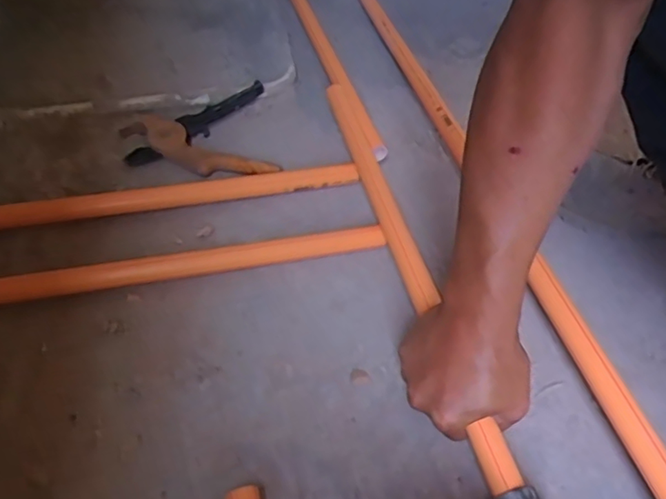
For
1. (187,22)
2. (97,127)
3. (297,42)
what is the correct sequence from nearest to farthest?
(97,127), (297,42), (187,22)

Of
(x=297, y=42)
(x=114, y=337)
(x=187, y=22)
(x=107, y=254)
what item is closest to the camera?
(x=114, y=337)

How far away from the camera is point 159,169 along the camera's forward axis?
2.139ft

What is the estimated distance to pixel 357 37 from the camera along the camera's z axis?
875 millimetres

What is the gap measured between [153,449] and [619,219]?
0.534 metres

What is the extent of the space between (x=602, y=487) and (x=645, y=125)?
0.318 metres

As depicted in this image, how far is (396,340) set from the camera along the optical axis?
1.696ft

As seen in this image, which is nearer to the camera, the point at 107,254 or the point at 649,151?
the point at 649,151

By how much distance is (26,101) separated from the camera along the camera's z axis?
0.752m

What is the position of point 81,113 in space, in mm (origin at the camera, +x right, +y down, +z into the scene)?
(-320, -173, 683)

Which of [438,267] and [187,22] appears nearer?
[438,267]

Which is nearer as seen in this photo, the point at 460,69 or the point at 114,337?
the point at 114,337

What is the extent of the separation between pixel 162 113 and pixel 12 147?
0.183 m

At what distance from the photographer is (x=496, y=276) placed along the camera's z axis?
0.389m

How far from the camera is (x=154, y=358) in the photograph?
49.1 cm

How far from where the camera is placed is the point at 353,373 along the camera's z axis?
0.495 metres

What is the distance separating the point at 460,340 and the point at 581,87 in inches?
7.57

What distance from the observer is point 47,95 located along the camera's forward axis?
0.754 meters

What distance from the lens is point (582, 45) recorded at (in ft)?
1.070

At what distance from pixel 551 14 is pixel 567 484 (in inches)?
14.30

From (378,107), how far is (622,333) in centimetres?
41.2

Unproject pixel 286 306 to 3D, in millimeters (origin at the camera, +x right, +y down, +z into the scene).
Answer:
(-47, 57, 538)

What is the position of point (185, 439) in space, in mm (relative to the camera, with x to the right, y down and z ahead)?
(-124, 160, 451)
